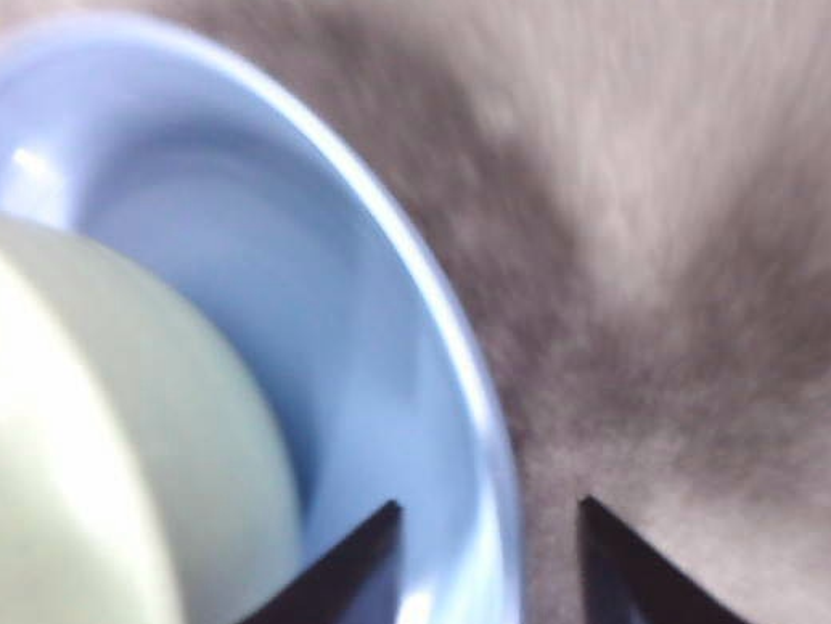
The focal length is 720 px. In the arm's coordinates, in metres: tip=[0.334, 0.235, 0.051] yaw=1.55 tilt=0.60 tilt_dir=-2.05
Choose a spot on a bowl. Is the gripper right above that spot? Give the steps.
Bowl: at (90, 481)
Going straight down, the gripper lands at: (500, 519)
Gap right in the image ≈ -0.045 m
Gap up in the image ≈ 0.010 m
Image right, in the arm's axes = (cos(yaw), sin(yaw)) = (cos(1.55), sin(1.55)) = (0.021, 1.000)
Image up, in the arm's axes = (-sin(yaw), cos(yaw)) = (-1.000, 0.021)
Move = gap right * image right + gap up * image up = -0.045 * (0.021, 1.000) + 0.010 * (-1.000, 0.021) = (-0.011, -0.045) m
Goal = tip + move = (0.334, 0.235) + (-0.011, -0.045) = (0.323, 0.190) m
Length of the move = sqrt((-0.011)^2 + (-0.045)^2) = 0.046 m
Lined up (within 0.02 m)? 0.046 >= 0.02, so no
